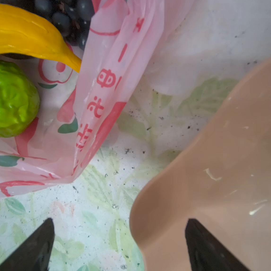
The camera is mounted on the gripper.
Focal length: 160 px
My fingers vs the plate near (265, 159): how far apart, left to right?
A: 104 mm right
B: 104 mm left
A: 104 mm right
Depth of the plate near (265, 159) from the viewer?
A: 60 mm
B: 111 mm
B: 111 mm
Q: Based on the wrist camera image, which vertical direction must the end effector shift to point directly at the plate near (265, 159)?
A: down
B: up
B: up
